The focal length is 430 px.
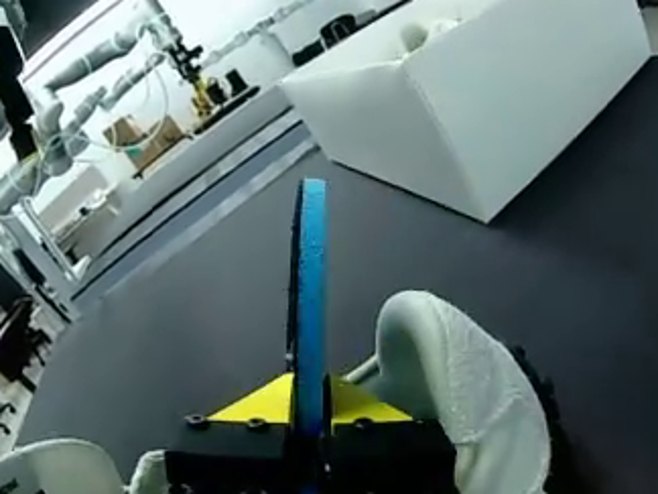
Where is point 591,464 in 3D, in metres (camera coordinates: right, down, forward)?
(0.113, 0.095, 0.141)

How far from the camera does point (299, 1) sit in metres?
3.481

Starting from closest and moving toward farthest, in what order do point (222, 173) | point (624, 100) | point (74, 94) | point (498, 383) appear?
point (498, 383), point (624, 100), point (222, 173), point (74, 94)

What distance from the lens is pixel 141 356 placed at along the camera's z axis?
0.481 meters

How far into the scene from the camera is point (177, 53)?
1348 millimetres

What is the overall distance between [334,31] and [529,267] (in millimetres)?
3453

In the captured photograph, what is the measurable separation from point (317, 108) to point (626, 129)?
0.345 metres

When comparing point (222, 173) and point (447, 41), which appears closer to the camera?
point (447, 41)

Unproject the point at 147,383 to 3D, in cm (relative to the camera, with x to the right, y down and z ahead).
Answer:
(-19.5, 15.1, 41.8)

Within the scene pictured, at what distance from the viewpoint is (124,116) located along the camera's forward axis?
3867 millimetres

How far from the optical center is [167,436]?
0.324m

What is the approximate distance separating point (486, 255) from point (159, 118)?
4374mm

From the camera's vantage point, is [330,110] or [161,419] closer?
[161,419]

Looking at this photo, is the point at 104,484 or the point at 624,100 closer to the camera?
the point at 104,484

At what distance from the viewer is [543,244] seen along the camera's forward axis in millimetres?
261

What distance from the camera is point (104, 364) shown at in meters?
0.527

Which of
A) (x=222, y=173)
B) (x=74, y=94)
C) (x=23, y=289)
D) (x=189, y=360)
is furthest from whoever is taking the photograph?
(x=74, y=94)

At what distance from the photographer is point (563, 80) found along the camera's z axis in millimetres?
293

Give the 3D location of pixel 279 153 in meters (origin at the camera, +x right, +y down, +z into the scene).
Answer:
(-0.129, -0.243, 1.091)

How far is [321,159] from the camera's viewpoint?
0.671 metres

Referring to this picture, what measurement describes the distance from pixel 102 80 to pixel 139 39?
3.273 metres

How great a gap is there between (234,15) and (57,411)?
4396 mm

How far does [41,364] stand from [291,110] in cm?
405.8
